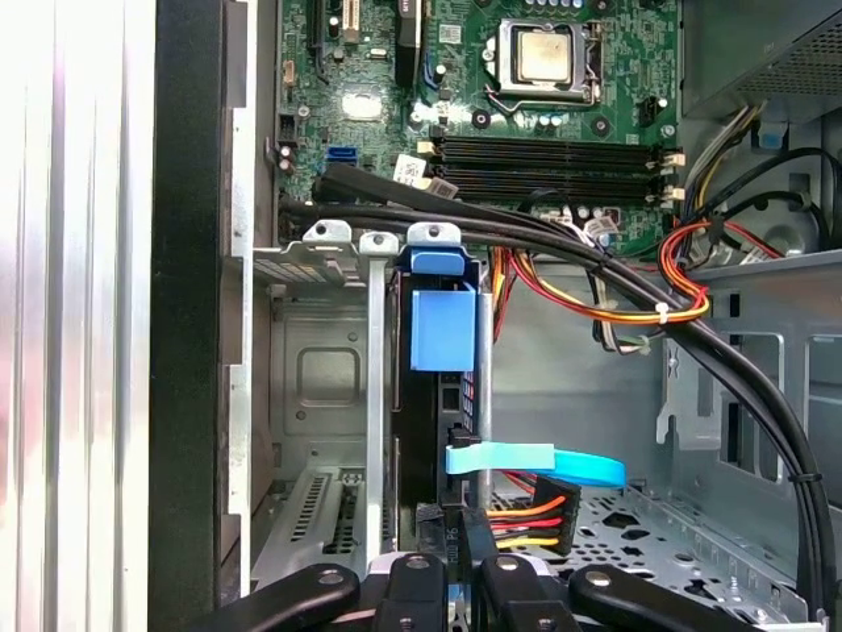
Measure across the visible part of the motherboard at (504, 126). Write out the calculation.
True size: about 24.4 cm
Opposite edges: (276, 126), (675, 126)
Size in the image = 675 - 276 = 399 px
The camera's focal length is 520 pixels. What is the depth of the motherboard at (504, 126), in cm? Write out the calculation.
Distance from the camera = focal length * true size / size in the image = 520 * 24.4 / 399 = 31.8 cm
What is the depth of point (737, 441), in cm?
32.6
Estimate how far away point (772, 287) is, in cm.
24.5
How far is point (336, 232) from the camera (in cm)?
16.5
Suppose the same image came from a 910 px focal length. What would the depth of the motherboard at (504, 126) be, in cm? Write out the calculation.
Distance from the camera = focal length * true size / size in the image = 910 * 24.4 / 399 = 55.6 cm
